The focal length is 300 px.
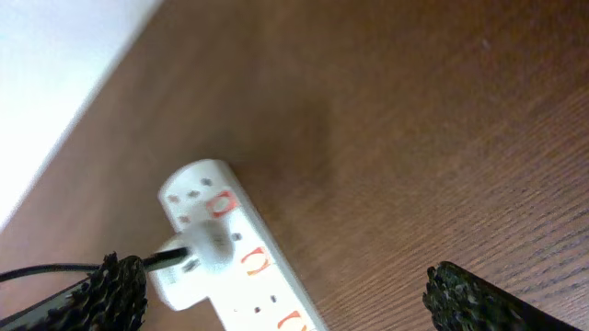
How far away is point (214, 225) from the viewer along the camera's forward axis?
0.228 metres

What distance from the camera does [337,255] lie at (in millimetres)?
230

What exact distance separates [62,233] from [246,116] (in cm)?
32.0

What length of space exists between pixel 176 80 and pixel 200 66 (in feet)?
0.112

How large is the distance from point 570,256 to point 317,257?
157mm

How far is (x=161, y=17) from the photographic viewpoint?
33.7 cm

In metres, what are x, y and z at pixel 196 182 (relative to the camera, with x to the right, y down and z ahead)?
(-0.083, 0.016, 0.259)

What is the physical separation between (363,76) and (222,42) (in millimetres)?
151

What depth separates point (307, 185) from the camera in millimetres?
246

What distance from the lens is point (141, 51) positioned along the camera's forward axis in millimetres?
348

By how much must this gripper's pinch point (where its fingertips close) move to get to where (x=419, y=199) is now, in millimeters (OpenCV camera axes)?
(89, -11, 113)

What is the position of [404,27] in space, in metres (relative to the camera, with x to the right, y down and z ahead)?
(0.084, -0.102, 0.220)

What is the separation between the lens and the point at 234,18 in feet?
0.959

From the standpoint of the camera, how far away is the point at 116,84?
364 millimetres

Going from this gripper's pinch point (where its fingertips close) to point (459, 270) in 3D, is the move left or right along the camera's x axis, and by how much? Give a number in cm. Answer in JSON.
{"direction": "right", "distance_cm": 4.8}

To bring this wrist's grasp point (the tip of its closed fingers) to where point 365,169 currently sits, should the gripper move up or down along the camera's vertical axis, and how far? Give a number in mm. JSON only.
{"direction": "up", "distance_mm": 31}

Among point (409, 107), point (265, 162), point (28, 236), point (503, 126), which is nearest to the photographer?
point (503, 126)

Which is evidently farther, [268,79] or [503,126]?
[268,79]

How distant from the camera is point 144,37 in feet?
1.141

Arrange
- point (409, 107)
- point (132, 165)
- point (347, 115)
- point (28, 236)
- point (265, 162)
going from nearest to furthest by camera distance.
point (409, 107) → point (347, 115) → point (265, 162) → point (132, 165) → point (28, 236)

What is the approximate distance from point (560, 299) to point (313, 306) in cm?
15.4

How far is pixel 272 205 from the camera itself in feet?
0.845

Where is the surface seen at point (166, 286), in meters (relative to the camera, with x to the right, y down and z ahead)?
(-0.096, 0.093, 0.226)

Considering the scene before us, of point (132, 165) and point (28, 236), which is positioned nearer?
point (132, 165)

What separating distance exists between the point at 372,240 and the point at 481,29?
0.163 m

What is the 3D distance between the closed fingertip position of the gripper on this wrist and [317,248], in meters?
0.147
